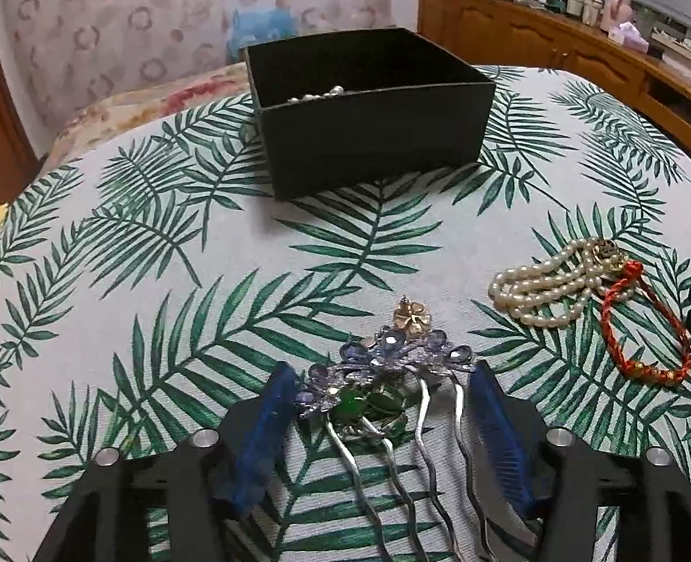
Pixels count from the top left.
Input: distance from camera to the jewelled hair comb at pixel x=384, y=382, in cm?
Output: 11.6 cm
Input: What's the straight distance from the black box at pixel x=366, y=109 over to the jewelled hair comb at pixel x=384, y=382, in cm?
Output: 12.2 cm
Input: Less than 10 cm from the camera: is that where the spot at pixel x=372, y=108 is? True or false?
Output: false
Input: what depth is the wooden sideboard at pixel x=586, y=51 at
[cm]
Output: 90.7 cm
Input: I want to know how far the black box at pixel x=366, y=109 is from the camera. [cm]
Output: 15.6 cm
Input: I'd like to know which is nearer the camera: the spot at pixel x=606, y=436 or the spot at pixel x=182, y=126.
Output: the spot at pixel x=606, y=436
